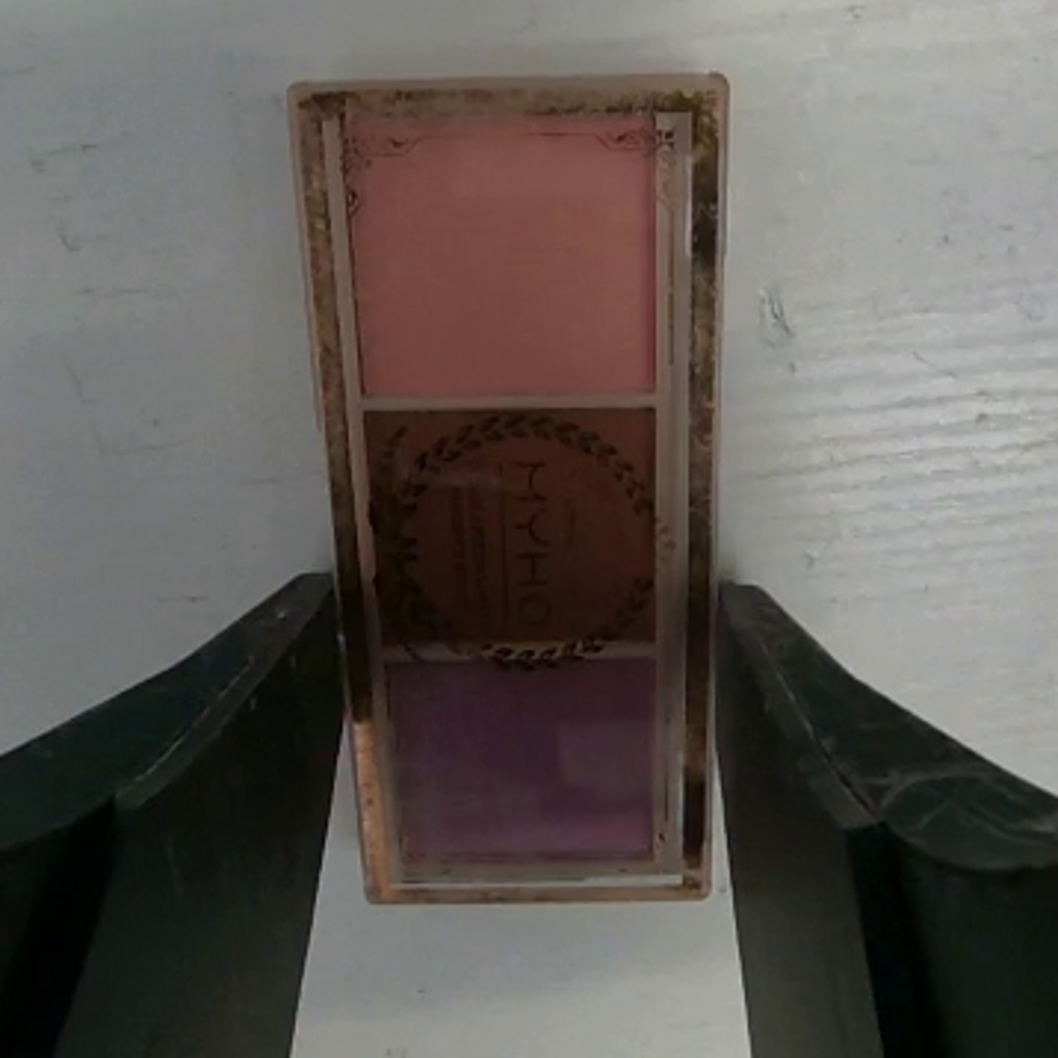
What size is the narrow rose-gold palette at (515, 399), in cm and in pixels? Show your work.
Actual size ≈ 10.1 cm
Endpoints: (509, 83), (526, 899)
Size in the image = √((526 − 509)² + (899 − 83)²) = 816 px
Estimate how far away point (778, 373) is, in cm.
14.2
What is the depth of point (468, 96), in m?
0.12
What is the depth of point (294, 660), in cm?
11.1
